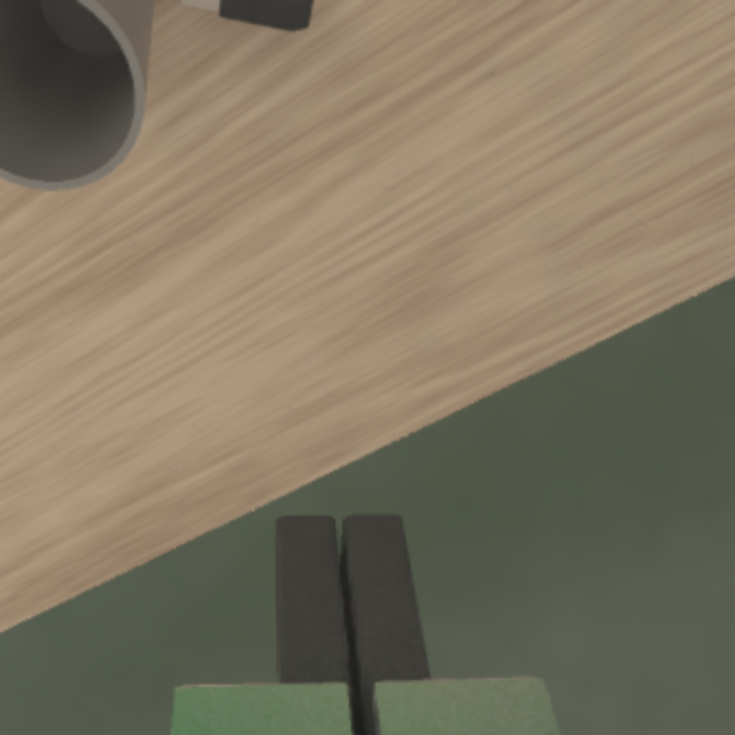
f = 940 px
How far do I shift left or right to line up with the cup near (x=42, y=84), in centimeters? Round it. It's 9 cm left.
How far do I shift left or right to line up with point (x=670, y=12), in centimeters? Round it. It's 15 cm right.
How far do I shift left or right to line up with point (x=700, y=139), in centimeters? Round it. It's 18 cm right.
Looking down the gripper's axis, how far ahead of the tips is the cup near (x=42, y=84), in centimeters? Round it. Looks like 26 cm.
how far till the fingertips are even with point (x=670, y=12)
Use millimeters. Close to 295 mm.
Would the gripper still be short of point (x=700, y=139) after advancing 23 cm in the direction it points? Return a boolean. true
